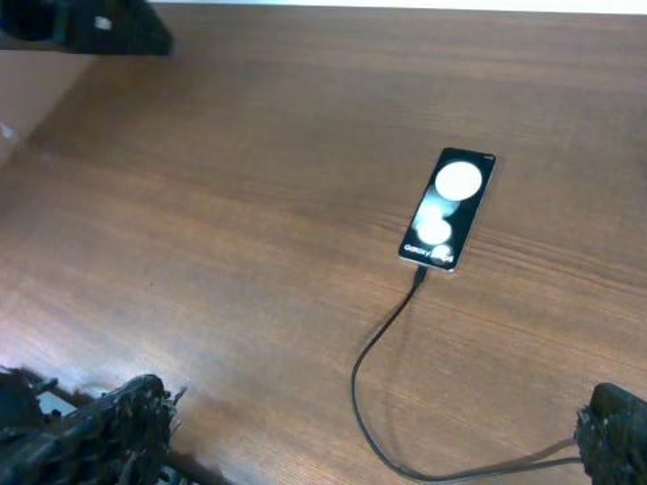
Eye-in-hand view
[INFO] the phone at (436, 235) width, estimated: 7.1 cm
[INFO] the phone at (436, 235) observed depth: 51.6 cm
